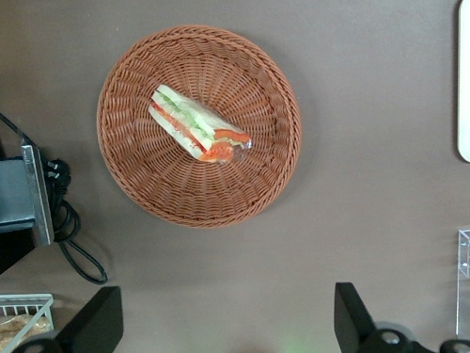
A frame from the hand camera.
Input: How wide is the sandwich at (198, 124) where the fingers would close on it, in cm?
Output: Best guess: 6.5 cm.
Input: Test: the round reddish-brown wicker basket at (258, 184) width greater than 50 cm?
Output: no
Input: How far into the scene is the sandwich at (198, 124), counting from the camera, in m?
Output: It's about 0.472 m away.
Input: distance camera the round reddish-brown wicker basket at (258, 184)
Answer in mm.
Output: Around 574 mm.
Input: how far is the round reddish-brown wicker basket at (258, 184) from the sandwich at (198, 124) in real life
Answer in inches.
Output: Somewhere around 5.8 in.
